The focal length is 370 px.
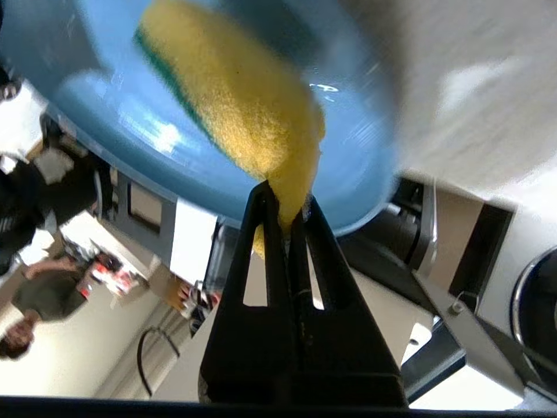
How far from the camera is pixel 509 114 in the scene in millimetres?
121

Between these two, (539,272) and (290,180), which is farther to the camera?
(539,272)

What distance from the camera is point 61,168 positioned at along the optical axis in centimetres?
40.3

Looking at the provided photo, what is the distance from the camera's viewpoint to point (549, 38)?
9.8 cm

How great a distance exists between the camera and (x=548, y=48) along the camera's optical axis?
100 millimetres

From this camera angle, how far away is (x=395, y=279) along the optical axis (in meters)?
0.370

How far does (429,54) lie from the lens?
11.7cm

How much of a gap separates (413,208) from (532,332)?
61.2 centimetres

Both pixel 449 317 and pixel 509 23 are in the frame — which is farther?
pixel 449 317

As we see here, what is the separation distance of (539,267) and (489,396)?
751 millimetres

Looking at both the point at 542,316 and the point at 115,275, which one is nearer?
the point at 542,316

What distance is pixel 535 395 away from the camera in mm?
319

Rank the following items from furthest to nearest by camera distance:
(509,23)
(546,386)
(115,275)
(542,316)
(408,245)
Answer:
(115,275), (542,316), (408,245), (546,386), (509,23)

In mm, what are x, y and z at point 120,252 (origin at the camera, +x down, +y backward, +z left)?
(183, -1512, 660)

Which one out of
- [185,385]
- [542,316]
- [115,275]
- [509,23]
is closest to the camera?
[509,23]

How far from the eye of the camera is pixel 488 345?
13.57 inches

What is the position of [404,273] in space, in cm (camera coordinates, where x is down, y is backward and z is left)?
(6.3, -38.1, -12.3)

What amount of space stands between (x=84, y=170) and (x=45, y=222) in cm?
7.2

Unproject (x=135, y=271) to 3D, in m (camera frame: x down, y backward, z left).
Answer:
(0.276, -1.593, 0.630)

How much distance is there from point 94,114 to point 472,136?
19.2cm

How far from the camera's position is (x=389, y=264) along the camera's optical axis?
38.3 centimetres

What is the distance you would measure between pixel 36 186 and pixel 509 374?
1.581 ft

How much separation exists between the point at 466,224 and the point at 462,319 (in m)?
0.763
